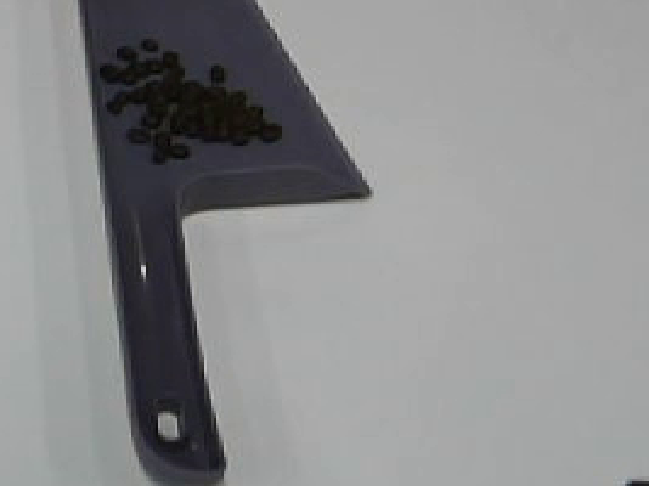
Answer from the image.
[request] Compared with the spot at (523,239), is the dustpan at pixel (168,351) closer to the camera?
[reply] yes
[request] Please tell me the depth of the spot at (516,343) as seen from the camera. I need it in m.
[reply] ~0.471 m
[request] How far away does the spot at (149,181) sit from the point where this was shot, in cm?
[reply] ~50.2 cm
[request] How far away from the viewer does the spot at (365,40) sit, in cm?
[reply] ~59.2 cm
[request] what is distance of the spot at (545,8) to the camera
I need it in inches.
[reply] ~24.6 in
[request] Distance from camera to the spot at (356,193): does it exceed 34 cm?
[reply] yes
